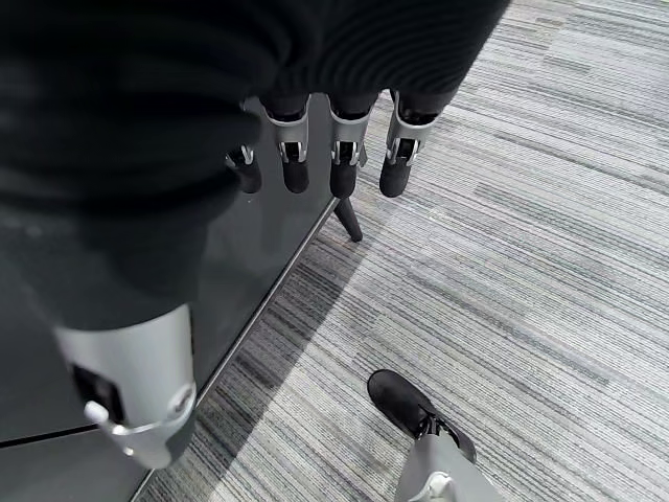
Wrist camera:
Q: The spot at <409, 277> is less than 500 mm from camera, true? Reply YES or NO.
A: NO
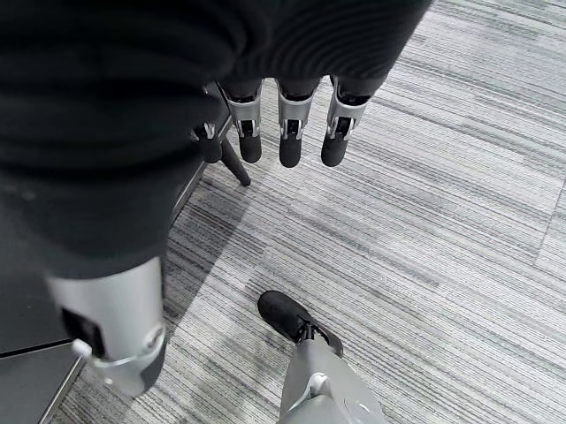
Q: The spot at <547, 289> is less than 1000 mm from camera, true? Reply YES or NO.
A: YES
